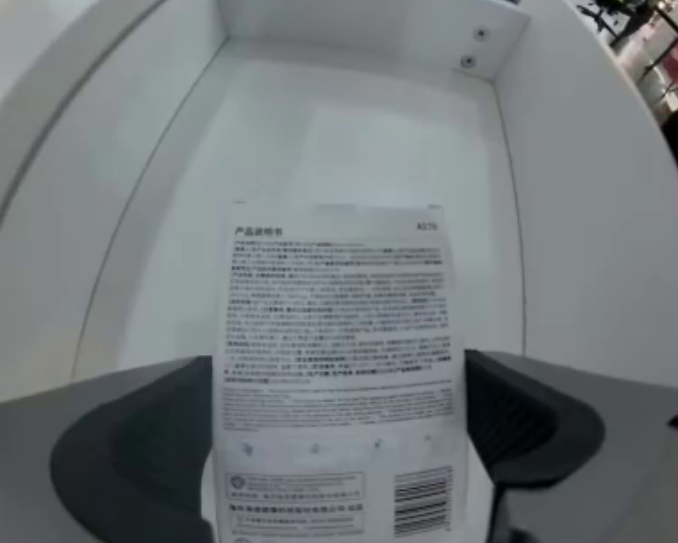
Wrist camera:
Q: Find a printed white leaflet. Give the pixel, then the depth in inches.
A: (336, 329), 3.7 inches
